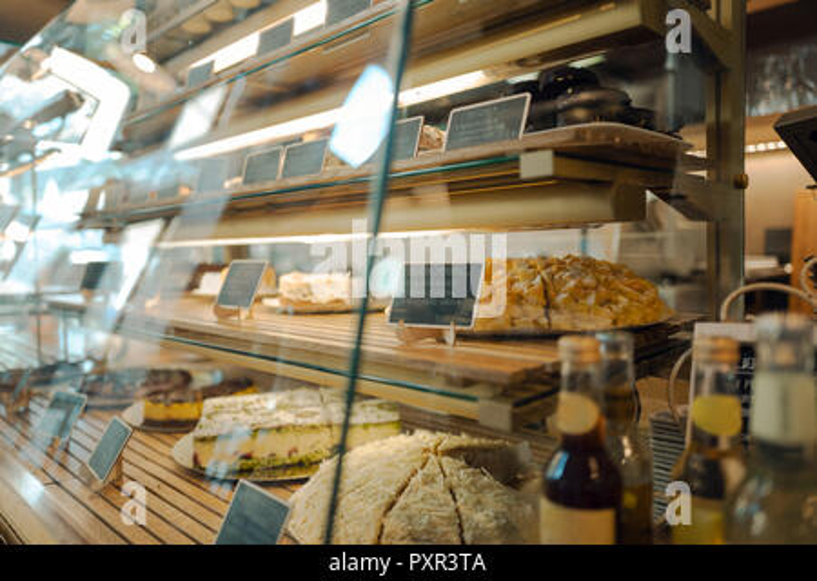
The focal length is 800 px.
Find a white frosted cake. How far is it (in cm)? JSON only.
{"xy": [284, 431], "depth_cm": 103.1}
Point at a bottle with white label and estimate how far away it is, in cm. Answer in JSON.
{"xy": [580, 456], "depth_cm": 61.0}
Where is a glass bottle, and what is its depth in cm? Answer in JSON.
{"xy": [627, 438], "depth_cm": 68.2}
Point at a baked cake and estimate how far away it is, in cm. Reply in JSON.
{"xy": [420, 494], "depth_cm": 83.5}
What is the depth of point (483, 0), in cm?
88.1
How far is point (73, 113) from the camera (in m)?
1.388
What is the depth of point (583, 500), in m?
0.605
